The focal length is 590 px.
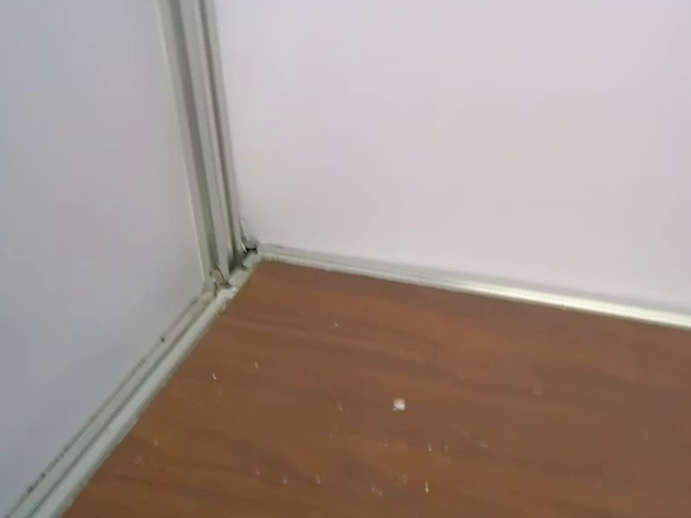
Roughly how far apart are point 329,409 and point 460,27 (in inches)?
10.83

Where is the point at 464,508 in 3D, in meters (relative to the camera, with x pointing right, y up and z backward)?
(0.062, -0.121, -0.311)

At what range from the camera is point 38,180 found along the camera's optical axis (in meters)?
0.353

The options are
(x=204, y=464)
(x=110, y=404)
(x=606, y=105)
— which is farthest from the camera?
(x=606, y=105)

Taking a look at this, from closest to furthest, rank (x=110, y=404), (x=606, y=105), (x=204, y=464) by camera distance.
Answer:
(x=204, y=464) < (x=110, y=404) < (x=606, y=105)

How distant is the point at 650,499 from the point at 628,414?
0.180 feet

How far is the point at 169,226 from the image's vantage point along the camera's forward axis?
1.539 ft

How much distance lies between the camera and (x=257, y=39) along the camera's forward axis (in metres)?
0.480

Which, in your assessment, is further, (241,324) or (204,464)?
(241,324)

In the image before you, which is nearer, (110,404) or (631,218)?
(110,404)

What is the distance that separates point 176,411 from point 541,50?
0.344 m

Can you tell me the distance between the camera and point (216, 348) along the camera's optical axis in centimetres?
42.1

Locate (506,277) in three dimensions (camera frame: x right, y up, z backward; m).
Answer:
(0.145, -0.016, -0.522)

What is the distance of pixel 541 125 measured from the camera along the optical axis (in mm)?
455

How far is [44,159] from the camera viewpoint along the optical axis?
356 mm

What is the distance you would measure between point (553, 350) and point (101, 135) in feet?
1.080

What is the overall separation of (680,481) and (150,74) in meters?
0.410

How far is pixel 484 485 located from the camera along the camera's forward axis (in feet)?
1.054

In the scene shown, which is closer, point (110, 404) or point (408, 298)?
point (110, 404)

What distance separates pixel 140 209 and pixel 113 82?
0.089 metres

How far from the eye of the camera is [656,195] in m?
0.455

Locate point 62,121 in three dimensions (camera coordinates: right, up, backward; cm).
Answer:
(-17.0, 7.8, -36.3)

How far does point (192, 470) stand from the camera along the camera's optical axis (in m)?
0.343
